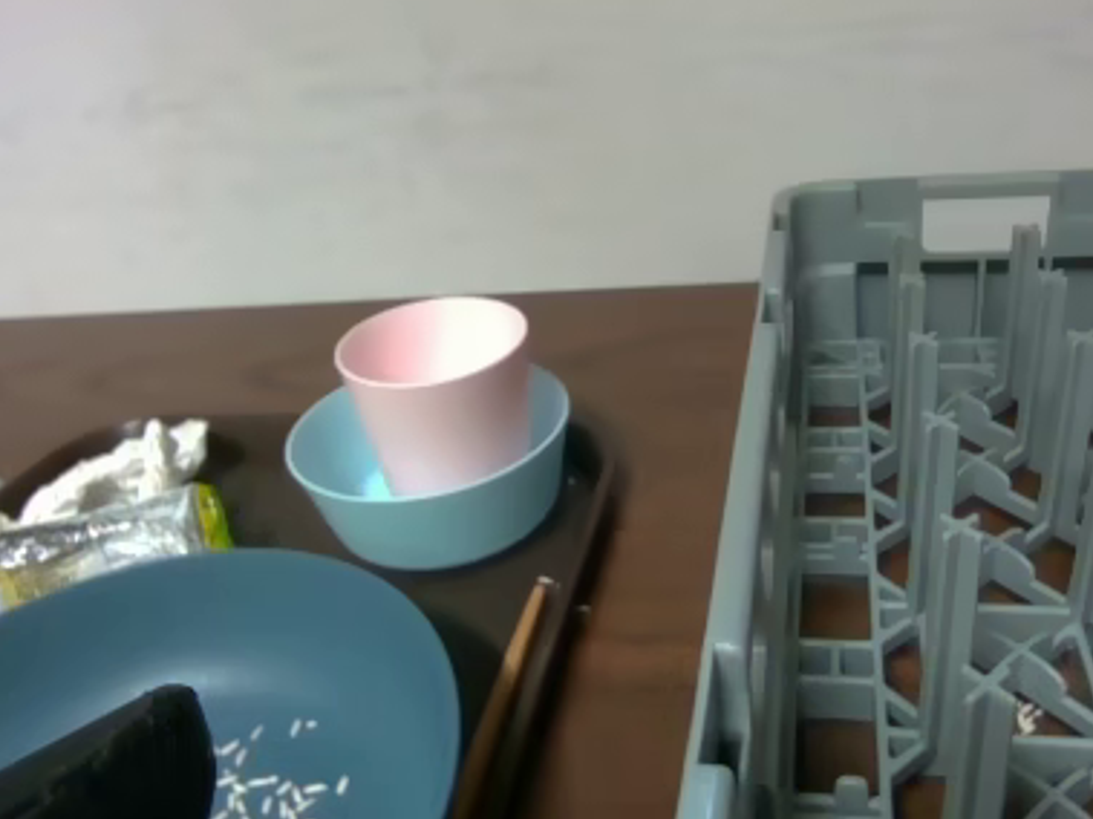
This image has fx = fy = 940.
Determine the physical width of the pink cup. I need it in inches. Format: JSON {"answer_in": 2.6}
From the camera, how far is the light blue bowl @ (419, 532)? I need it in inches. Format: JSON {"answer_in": 14.2}
